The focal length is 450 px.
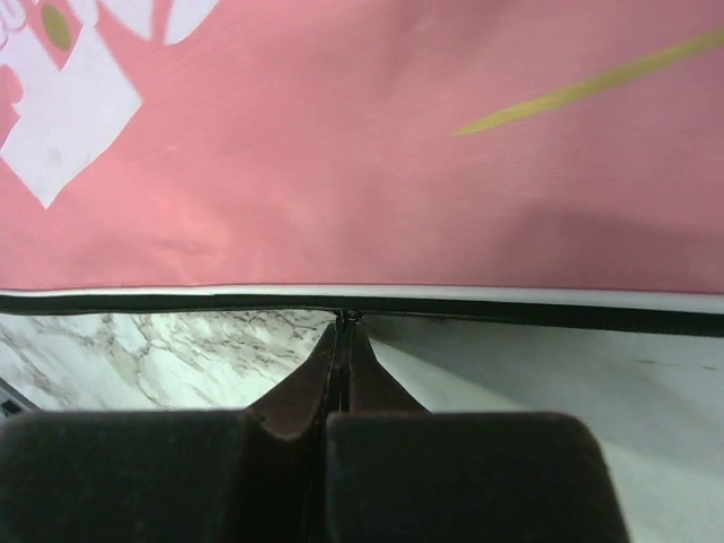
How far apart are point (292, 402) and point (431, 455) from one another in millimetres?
55

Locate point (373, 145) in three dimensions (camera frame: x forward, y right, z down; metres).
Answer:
(0.112, 0.002, -0.032)

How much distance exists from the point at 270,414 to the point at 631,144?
8.5cm

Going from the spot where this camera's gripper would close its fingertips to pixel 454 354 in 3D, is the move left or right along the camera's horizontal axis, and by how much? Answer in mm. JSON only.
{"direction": "right", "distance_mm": 34}

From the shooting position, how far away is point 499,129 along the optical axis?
0.097m

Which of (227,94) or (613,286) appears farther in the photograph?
(227,94)

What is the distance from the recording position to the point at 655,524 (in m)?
0.125

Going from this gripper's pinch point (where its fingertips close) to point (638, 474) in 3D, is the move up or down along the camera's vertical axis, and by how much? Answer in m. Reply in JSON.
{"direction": "down", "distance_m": 0.036}

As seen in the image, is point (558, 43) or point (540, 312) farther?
point (540, 312)

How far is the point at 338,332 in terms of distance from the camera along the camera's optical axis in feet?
0.449

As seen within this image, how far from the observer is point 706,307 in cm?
9.2

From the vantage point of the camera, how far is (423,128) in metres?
0.105

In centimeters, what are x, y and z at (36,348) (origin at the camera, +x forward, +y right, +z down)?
(38.4, -28.7, 6.6)

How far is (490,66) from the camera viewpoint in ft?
0.303

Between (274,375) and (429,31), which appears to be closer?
(429,31)

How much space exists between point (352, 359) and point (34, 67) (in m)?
0.172

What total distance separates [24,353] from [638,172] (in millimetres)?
505

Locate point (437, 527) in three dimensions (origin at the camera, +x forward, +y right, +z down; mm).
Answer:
(29, 5, 17)

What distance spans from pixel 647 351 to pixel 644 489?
0.046m

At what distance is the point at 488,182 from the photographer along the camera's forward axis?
102mm

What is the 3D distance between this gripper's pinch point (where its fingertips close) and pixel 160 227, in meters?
0.083

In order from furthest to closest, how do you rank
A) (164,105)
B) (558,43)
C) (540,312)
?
(164,105) → (540,312) → (558,43)

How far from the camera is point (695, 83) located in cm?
7.8

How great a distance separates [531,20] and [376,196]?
0.171 feet

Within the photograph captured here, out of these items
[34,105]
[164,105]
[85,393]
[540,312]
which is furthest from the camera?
[85,393]

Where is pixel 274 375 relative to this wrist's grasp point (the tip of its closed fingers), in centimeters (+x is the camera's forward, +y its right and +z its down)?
(4.8, -3.4, 2.5)

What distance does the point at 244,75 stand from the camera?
0.398 ft
